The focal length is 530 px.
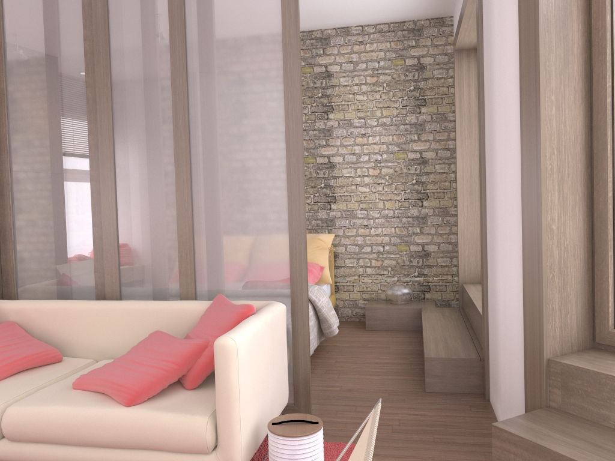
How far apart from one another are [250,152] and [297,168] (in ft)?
1.01

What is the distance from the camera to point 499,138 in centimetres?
284

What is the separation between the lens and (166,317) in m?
3.03

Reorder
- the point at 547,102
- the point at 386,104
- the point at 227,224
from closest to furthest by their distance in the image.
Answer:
1. the point at 547,102
2. the point at 227,224
3. the point at 386,104

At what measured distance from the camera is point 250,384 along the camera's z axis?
90.3 inches

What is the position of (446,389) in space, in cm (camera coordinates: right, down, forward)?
(93, 107, 357)

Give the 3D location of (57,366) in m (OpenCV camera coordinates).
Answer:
(-1.38, 0.75, 2.94)

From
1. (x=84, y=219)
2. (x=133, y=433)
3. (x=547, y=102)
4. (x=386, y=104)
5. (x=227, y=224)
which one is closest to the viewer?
(x=133, y=433)

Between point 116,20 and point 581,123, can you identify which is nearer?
point 581,123

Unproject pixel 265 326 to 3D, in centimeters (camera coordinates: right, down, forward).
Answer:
(-20, 46, 254)

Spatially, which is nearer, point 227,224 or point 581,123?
point 581,123

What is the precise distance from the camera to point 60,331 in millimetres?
3165

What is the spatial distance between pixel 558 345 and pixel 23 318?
119 inches

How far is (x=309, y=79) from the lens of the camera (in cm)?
592

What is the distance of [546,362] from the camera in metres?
2.64

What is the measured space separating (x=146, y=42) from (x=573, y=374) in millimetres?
3025

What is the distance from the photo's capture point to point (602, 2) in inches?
105

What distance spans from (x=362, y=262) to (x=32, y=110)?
11.7ft

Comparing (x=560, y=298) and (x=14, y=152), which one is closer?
(x=560, y=298)

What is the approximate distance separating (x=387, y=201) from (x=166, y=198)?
3038mm

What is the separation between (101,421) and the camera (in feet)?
7.31

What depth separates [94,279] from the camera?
11.5 feet

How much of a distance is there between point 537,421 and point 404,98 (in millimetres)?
3992
